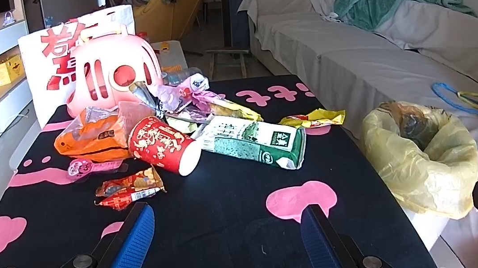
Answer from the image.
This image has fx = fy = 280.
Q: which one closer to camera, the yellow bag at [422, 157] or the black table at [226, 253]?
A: the black table
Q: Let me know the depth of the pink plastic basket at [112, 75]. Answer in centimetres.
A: I'd say 46.7 cm.
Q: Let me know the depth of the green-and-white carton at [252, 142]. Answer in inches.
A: That's 15.1 in.
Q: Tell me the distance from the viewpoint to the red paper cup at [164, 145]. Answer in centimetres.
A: Close to 35.3 cm.
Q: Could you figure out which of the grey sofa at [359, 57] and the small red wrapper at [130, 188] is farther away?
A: The grey sofa, it's more distant.
